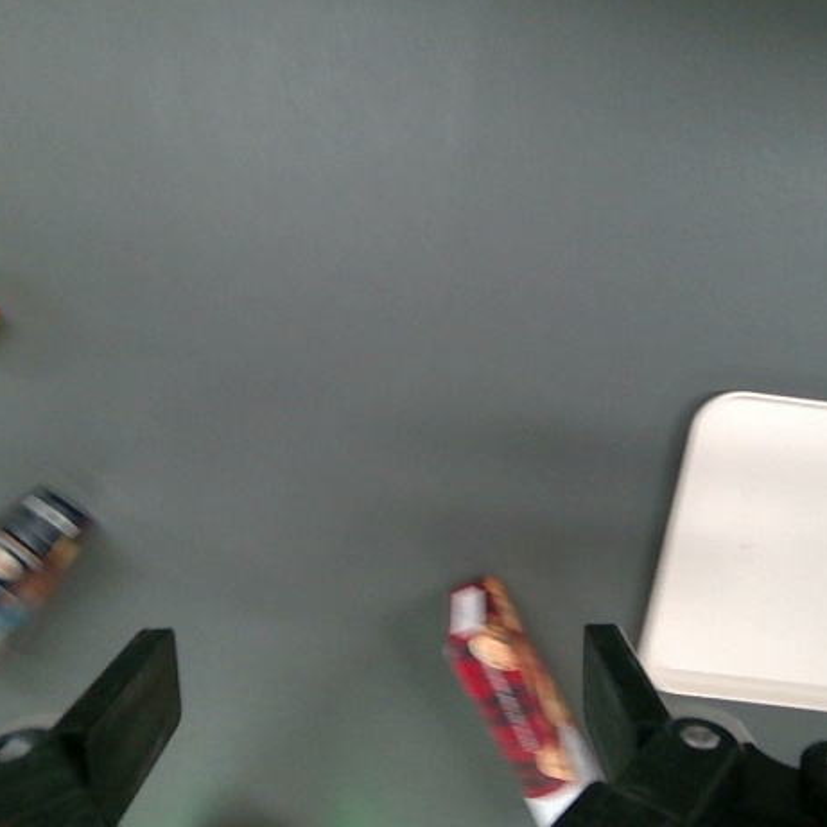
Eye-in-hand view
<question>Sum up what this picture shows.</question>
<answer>It shows a view from above of my gripper over a grey surface with a couple of packaged items and a white tray.</answer>
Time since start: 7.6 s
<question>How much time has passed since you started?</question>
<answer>7.6 seconds.</answer>
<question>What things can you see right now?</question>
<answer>I can see a red patterned box, a dark blue and brown packaged item, a white tray, and two black gripper fingers on a grey surface.</answer>
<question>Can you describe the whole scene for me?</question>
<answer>A plain grey surface fills most of the view, with a white tray partly visible on the right and a long red box near the bottom. A blurry dark blue and brown item sits at the left edge. My black gripper fingers show in the two lower corners.</answer>
<question>What's the approach distance from the fingertips to the red cookie box at <521, 709> (millimetres)? A rough figure will do.</question>
<answer>318</answer>
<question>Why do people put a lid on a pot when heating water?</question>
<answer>A lid keeps heat in, so the water boils sooner.</answer>
<question>How far laterally do the gripper fingers have to travel to be aligned with the red cookie box at <521, 709> (millimetres)? A rough figure will do.</question>
<answer>84 to the right</answer>
